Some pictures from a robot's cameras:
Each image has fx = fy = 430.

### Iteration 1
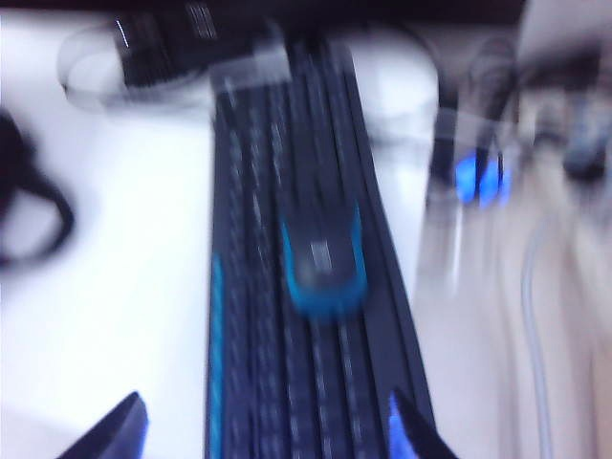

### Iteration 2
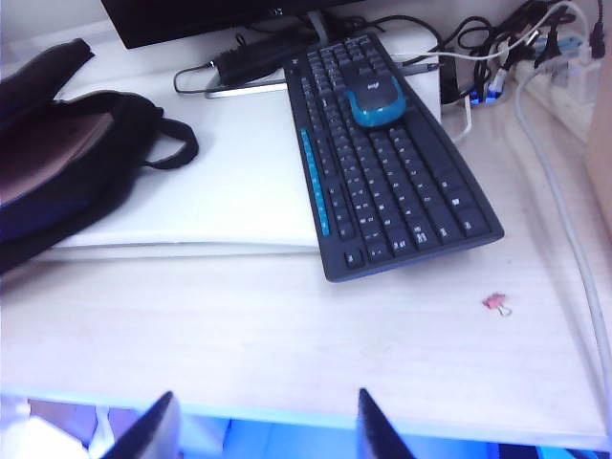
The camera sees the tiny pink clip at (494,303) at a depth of 37 centimetres.
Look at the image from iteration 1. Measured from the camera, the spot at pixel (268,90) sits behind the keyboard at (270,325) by 13 centimetres.
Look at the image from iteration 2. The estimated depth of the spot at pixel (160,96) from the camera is 76 centimetres.
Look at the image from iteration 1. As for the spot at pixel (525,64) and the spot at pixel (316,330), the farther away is the spot at pixel (525,64).
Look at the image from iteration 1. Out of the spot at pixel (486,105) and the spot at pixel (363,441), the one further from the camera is the spot at pixel (486,105).
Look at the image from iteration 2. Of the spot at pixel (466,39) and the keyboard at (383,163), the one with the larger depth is the spot at pixel (466,39).
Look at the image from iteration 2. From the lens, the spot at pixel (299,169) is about 49 centimetres away.
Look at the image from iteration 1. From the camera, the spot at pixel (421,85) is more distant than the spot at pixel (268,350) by 14 centimetres.
